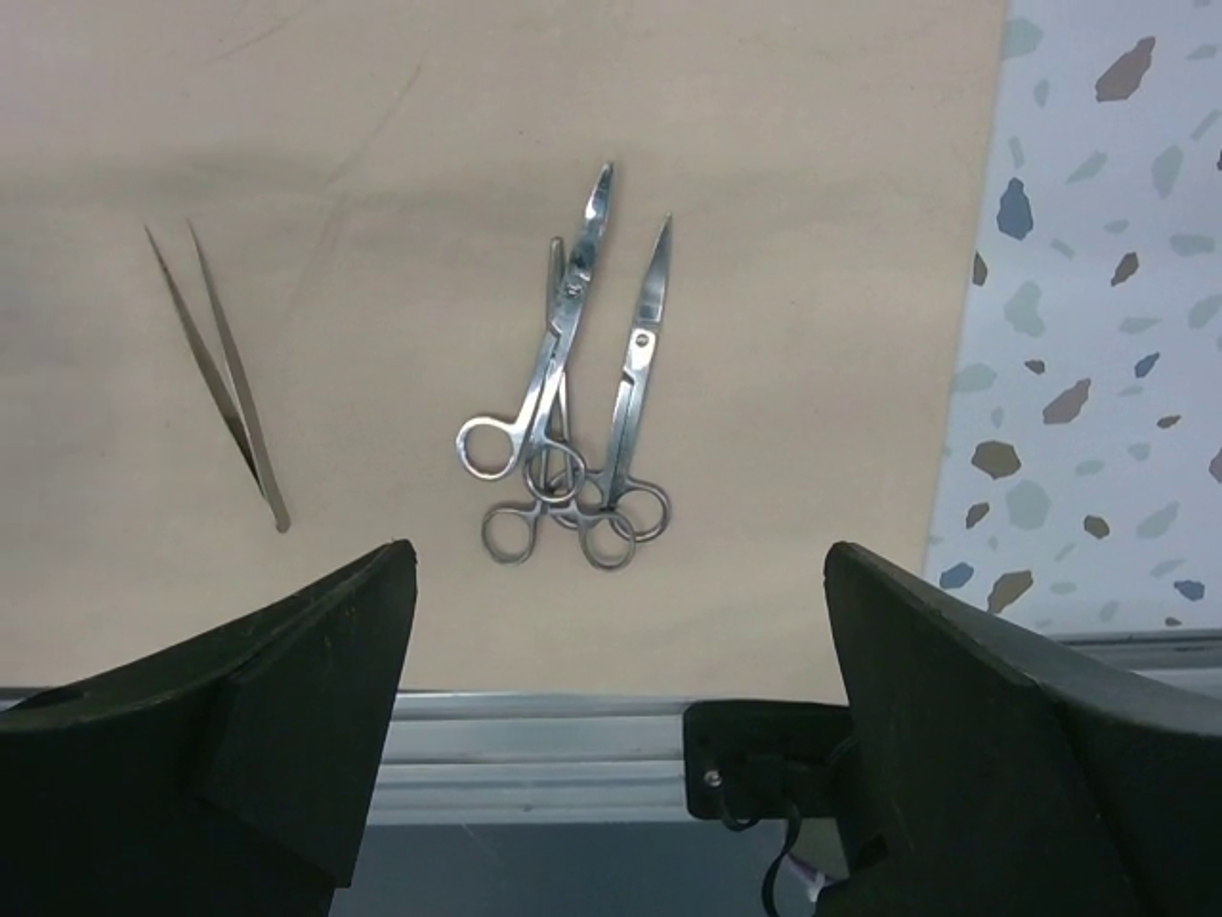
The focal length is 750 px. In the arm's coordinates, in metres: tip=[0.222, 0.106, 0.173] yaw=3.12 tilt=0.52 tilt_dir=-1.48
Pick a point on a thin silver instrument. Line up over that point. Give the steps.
Thin silver instrument: at (231, 390)
Going straight down, the gripper lands at: (647, 372)
Gap right in the picture ≈ -0.172 m
Gap up in the picture ≈ -0.011 m
Picture right, in the arm's axes = (cos(yaw), sin(yaw)) = (cos(3.12), sin(3.12)) = (-1.000, 0.022)
Picture up, in the arm's axes = (-sin(yaw), cos(yaw)) = (-0.022, -1.000)
Move = gap right · picture right + gap up · picture up = -0.172 · (-1.000, 0.022) + (-0.011) · (-0.022, -1.000) = (0.172, 0.007) m
New position = tip + move = (0.222, 0.106) + (0.172, 0.007) = (0.394, 0.113) m
Distance to move = √(0.172² + 0.007²) = 0.172 m
Lined up already (within 0.02 m)? 0.172 ≥ 0.02, so no
